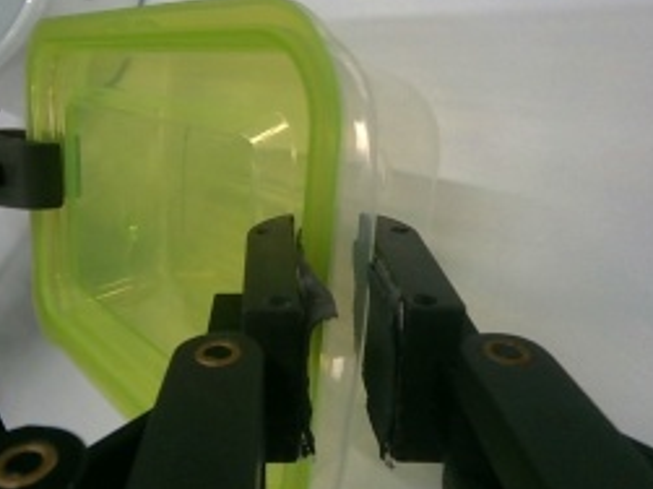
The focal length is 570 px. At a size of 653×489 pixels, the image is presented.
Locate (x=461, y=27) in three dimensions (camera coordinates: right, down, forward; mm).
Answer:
(42, -69, 181)

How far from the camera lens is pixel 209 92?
0.15 m

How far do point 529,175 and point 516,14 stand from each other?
53 millimetres

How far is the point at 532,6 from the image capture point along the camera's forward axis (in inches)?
6.61

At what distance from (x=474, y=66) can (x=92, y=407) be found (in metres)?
0.20

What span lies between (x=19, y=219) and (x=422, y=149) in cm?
28.6

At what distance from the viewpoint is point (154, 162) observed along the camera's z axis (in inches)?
6.83

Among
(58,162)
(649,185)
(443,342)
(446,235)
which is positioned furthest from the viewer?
(58,162)

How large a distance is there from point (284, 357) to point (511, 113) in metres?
0.12

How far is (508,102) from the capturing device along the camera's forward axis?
0.16 m

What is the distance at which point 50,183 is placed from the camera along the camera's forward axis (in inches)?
8.00

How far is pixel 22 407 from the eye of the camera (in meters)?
0.28

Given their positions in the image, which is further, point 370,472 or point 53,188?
point 53,188

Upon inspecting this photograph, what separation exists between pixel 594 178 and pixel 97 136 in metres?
0.15

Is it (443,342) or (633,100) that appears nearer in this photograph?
(443,342)

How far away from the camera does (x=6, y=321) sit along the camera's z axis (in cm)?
31.8

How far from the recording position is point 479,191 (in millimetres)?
160

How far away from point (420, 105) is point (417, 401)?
125 millimetres

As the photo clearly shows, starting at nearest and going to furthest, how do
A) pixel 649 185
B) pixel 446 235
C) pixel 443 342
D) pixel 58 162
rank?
pixel 443 342 < pixel 649 185 < pixel 446 235 < pixel 58 162

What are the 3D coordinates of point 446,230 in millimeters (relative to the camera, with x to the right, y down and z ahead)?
(33, -4, 163)

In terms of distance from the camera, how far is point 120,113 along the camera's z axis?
17.5cm

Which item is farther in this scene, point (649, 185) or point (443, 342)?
point (649, 185)

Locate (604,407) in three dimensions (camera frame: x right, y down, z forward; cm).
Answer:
(5.9, 3.5, 12.6)
